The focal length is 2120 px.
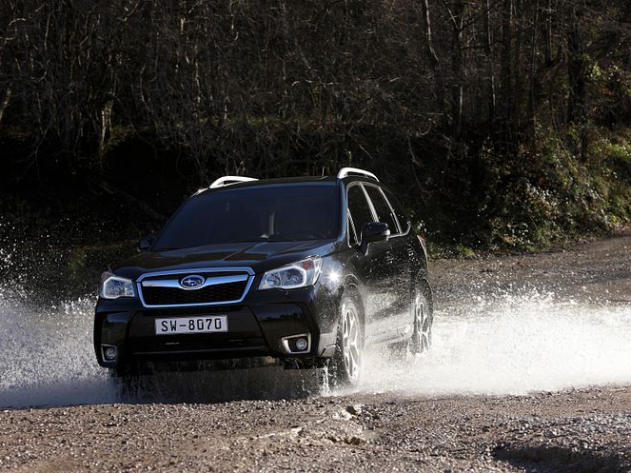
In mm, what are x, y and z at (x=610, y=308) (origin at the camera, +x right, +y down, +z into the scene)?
(3778, 926, 27184)

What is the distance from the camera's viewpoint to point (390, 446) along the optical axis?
11545 millimetres

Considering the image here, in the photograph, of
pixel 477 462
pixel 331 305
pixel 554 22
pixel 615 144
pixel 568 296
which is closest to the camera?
pixel 477 462

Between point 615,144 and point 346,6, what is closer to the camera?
point 346,6

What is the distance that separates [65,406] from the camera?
14.9m

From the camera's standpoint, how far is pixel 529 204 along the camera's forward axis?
45352mm

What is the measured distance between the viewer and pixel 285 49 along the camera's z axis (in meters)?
37.8

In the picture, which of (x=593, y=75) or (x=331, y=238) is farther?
(x=593, y=75)

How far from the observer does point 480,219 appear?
4373cm

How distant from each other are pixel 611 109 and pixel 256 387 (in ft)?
146

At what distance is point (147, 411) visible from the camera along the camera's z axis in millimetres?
14061

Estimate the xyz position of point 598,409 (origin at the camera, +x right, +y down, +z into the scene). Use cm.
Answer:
(178, 109, 1335)

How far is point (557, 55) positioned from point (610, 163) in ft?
28.5

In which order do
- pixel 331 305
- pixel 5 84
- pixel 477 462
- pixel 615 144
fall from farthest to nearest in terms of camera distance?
pixel 615 144 → pixel 5 84 → pixel 331 305 → pixel 477 462

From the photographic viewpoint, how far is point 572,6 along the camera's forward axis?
45.8 m

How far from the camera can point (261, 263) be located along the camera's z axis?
1533cm

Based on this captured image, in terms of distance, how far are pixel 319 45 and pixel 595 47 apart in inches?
527

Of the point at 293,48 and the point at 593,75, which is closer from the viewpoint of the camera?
the point at 293,48

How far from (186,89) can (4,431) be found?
22388 millimetres

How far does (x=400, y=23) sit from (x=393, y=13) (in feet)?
1.96

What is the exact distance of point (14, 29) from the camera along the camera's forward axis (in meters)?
34.7

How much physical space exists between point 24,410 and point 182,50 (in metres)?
20.3

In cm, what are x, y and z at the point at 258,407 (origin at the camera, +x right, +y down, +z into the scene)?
(-38, 113, 1404)
